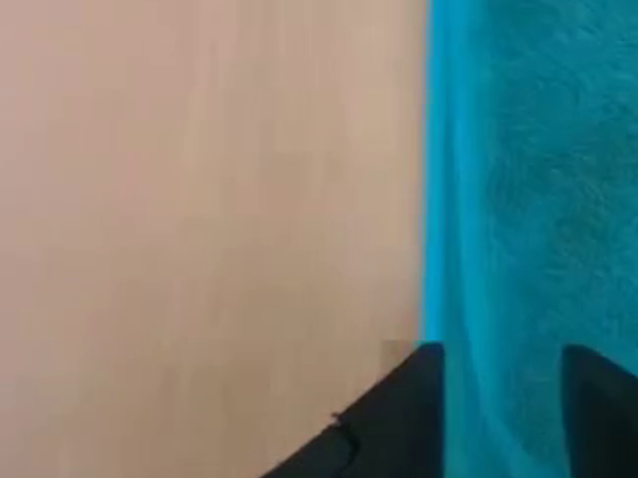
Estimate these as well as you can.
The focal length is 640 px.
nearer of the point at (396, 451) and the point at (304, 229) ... The point at (396, 451)
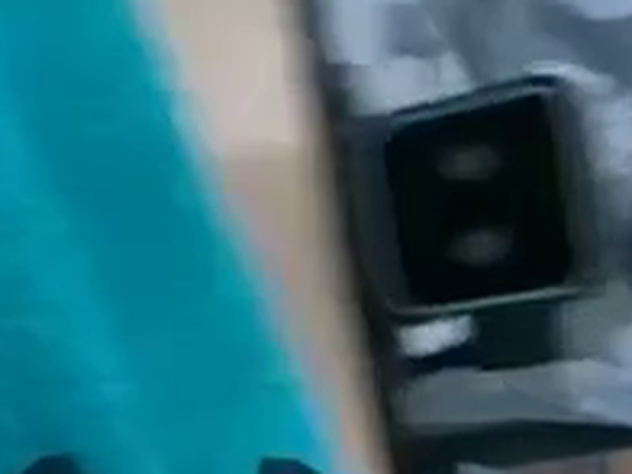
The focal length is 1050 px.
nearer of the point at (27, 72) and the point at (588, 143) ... The point at (27, 72)
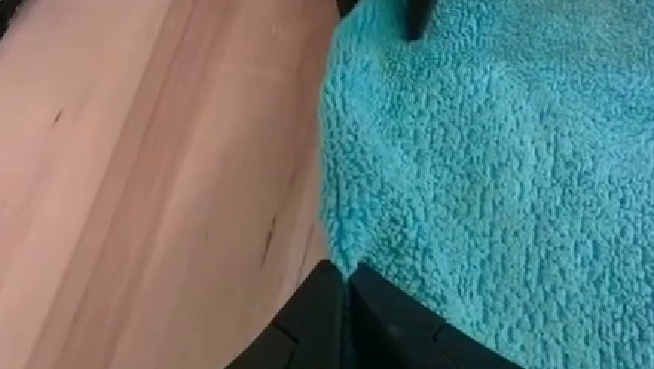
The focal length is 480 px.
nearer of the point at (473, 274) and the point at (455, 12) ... The point at (473, 274)
